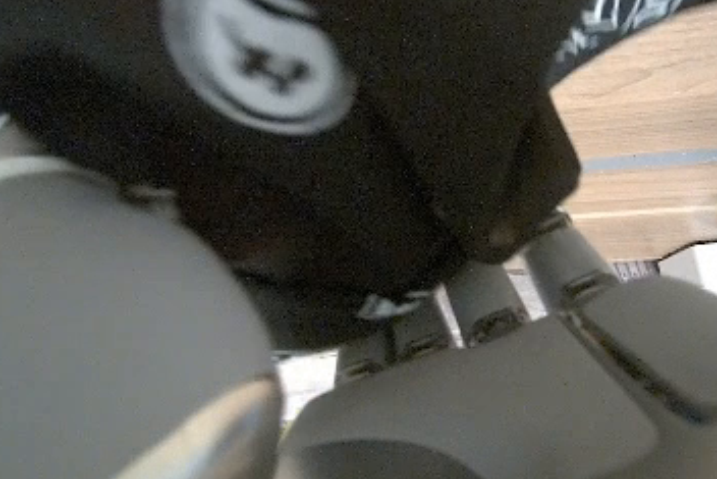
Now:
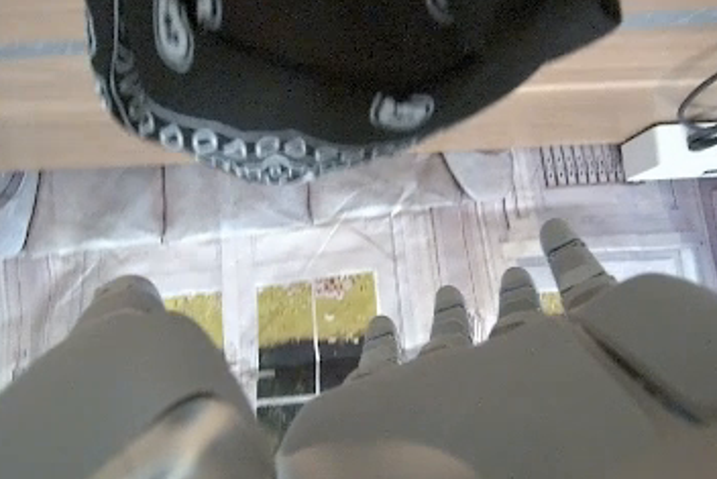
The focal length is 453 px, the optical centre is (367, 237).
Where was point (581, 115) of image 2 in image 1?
[614, 237]
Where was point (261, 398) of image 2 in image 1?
out of view
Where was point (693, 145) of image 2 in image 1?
out of view
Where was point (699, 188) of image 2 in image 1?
out of view
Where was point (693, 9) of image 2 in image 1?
out of view
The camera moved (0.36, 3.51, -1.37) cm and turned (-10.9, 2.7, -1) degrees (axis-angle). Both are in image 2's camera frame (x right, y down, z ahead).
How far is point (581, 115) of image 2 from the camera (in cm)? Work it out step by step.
In image 1: (614, 237)
Lens distortion: small, but non-square pixels can throw off triangulation
Depth ≈ 48.0 cm
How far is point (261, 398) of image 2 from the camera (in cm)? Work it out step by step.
In image 1: out of view, so can't triangulate
Depth ≈ 53.0 cm
